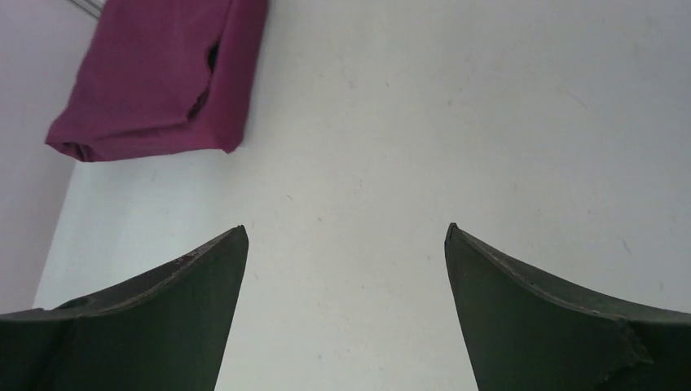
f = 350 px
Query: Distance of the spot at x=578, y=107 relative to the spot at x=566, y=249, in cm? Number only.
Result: 14.7
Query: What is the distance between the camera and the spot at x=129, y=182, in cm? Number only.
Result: 61.9
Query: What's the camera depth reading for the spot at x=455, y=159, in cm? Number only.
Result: 39.7
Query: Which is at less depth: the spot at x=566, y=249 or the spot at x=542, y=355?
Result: spot at x=542, y=355
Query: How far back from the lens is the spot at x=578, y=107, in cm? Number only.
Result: 35.9
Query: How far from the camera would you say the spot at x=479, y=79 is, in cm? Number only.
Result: 41.0
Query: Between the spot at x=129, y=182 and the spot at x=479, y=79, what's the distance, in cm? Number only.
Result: 59.1
